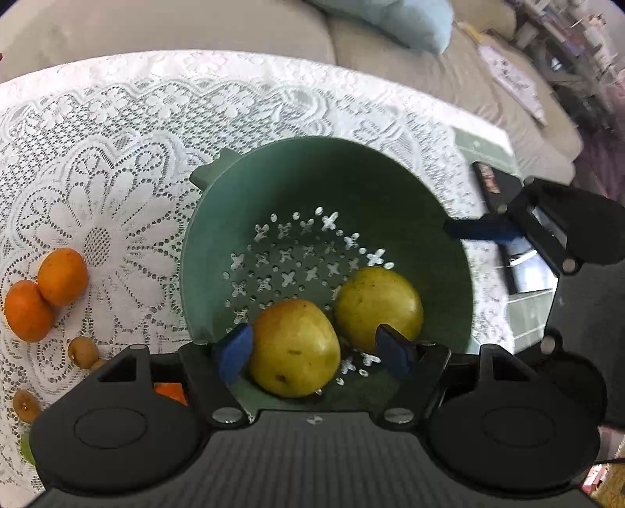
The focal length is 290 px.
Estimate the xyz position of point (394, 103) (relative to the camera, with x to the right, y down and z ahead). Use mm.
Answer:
(118, -232, 371)

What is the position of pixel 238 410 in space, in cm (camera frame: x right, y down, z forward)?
(-1.8, 3.6, 6.3)

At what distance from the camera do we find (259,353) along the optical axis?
0.530 feet

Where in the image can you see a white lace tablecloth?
[117, 164]

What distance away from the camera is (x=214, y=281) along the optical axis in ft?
0.623

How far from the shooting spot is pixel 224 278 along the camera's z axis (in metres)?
0.208

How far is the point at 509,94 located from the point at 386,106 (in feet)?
1.948

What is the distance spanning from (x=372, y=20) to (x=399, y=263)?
49.8 cm

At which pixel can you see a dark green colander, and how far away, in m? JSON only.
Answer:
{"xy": [313, 176], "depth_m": 0.215}

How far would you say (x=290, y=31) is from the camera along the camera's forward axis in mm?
375

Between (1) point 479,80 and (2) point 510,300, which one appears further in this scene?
(1) point 479,80

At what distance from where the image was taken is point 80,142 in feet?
0.683

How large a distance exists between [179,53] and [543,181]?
418 millimetres

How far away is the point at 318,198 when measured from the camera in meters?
0.243

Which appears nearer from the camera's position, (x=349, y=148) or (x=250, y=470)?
(x=250, y=470)

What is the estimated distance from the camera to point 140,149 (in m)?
0.229

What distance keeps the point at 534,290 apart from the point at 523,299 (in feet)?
0.100

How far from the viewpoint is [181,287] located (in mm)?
131

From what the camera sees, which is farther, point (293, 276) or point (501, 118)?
point (501, 118)
